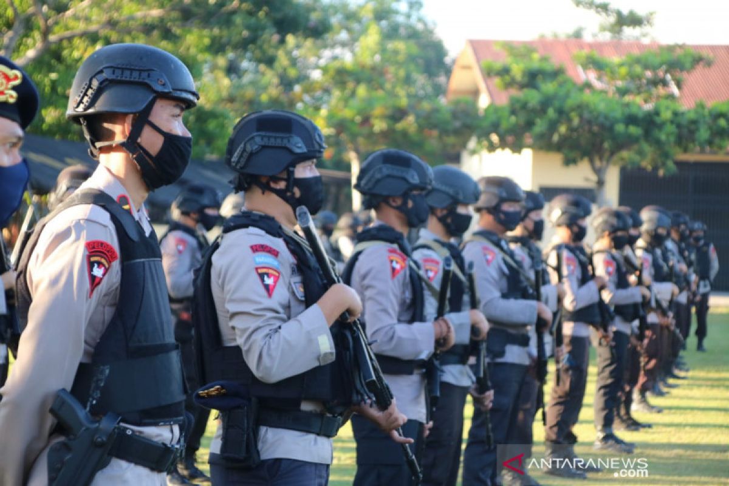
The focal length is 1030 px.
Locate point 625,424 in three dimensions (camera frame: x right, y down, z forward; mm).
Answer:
(2745, 1914, 10844)

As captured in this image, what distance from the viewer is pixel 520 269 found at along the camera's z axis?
7.45 meters

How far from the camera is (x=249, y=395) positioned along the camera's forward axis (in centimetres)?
361

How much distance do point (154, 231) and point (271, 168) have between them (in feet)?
2.88

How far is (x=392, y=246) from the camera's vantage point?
533 cm

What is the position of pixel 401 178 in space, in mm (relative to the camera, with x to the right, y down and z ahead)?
(205, -351, 5648)

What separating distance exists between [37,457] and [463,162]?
3420 cm

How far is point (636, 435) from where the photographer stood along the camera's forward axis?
34.2 ft

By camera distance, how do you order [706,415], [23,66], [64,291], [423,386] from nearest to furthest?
[64,291] → [423,386] → [706,415] → [23,66]

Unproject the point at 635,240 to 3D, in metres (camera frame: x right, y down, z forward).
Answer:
(3.10, -0.03, 11.80)

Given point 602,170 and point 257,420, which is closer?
point 257,420

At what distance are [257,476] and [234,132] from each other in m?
1.32

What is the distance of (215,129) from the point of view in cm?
1672

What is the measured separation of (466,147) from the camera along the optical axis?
97.3 ft

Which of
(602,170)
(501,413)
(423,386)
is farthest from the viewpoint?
(602,170)

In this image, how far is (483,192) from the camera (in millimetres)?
7746

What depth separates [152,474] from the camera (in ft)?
9.39

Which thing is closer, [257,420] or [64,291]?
[64,291]

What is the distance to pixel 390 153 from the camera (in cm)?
577

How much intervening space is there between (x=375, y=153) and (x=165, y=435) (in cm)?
324

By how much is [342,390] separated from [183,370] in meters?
0.79

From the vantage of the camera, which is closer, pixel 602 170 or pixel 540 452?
pixel 540 452

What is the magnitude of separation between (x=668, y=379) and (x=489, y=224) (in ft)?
27.3
